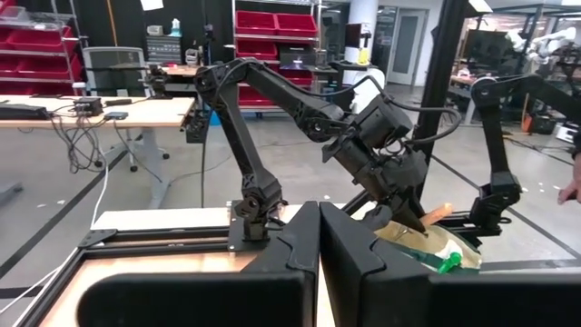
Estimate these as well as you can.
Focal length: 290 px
Input: I'd like the distance from the camera to the spot at (29, 222). Roughly is fine. Spell it out.
Output: Two hundred eleven centimetres.
Input: How far are the spot at (119, 75) and the spot at (289, 153) from each other? Roughly is fine. Spell it out.
Output: One hundred ninety-two centimetres.
Input: Tell me the distance from the viewpoint to the spot at (119, 75). Roughly is fine. Spell it out.
Output: Two hundred seventy-one centimetres.
Input: Tell me the distance between the spot at (29, 222) and the spot at (160, 257). Roughly is fine. Spell it out.
Output: Two hundred twenty centimetres.
